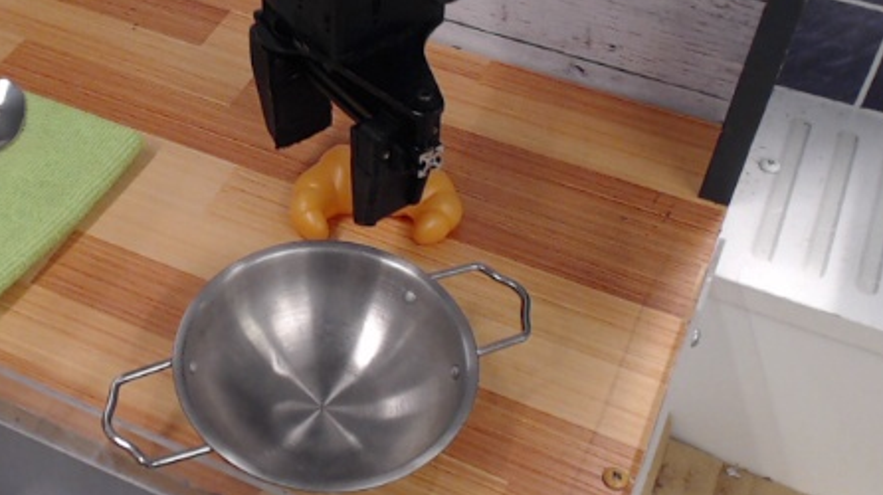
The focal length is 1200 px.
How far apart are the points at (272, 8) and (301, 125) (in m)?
0.05
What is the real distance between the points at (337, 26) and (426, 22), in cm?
3.8
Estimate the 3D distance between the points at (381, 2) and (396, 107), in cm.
3.5
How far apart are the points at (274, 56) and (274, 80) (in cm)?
1.1
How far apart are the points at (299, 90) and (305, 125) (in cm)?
1.9
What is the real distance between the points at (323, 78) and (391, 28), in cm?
3.6
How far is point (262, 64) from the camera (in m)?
0.45
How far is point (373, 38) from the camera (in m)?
0.41
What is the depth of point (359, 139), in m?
0.41
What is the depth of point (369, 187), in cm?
41.5
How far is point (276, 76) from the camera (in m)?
0.45
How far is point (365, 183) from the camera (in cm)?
41.7
